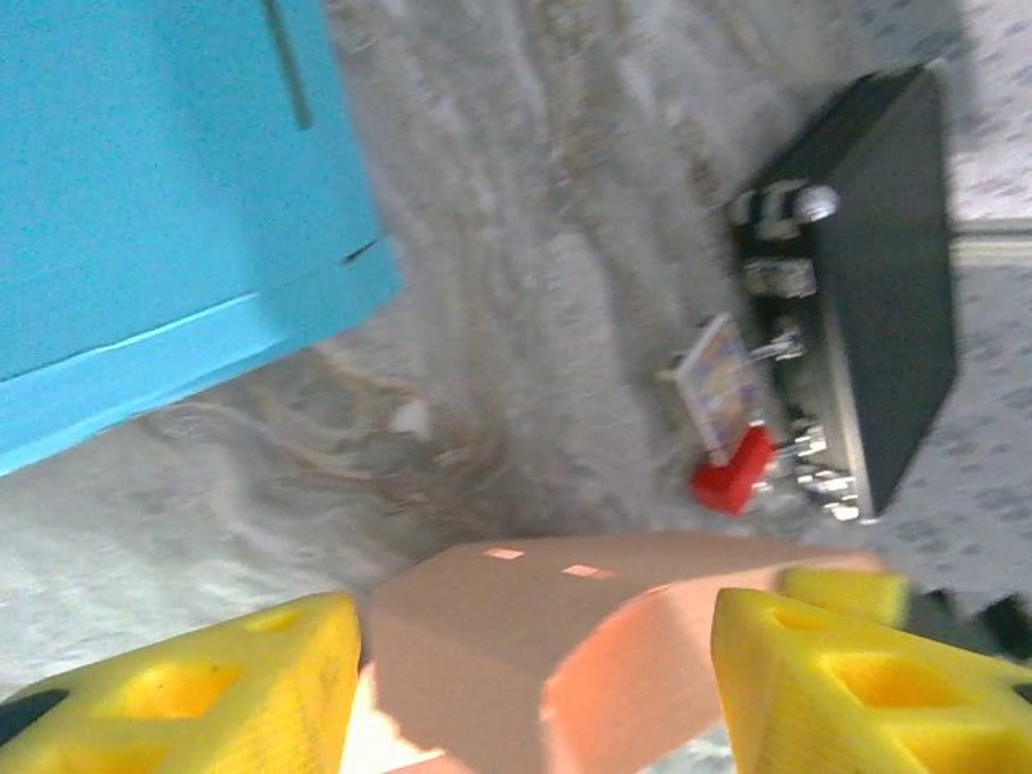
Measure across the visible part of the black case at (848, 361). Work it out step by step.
Real size ≈ 32.0 cm
Endpoints: (834, 100), (857, 515)
Size in the image = sqrt((857 - 834)^2 + (515 - 100)^2) = 416 px
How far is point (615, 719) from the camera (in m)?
0.165
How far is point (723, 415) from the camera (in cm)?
41.8
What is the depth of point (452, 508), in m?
0.308
